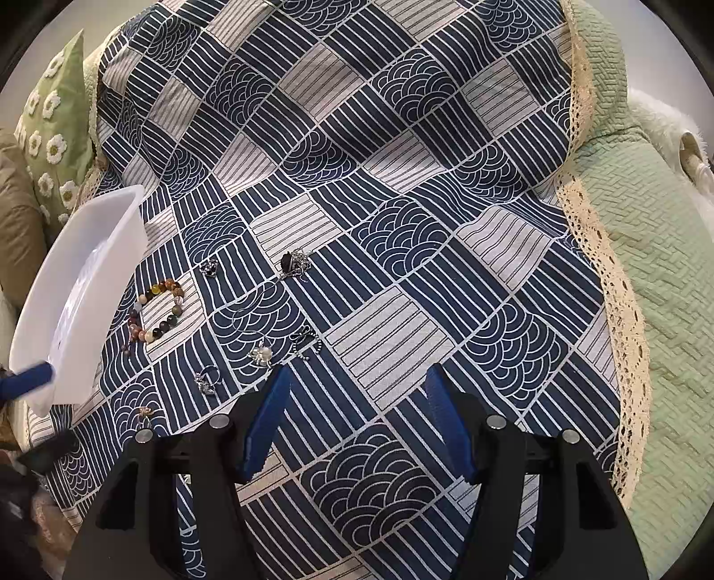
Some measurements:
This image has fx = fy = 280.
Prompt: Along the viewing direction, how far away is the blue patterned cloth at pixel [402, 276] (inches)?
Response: 8.9 in

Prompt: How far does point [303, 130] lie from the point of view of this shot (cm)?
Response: 27.1 cm

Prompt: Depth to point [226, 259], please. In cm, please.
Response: 24.5 cm

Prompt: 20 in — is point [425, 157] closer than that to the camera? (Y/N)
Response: Y

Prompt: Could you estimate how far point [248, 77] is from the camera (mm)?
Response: 221 mm

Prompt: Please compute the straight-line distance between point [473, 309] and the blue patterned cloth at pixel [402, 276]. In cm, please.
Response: 6.5 cm

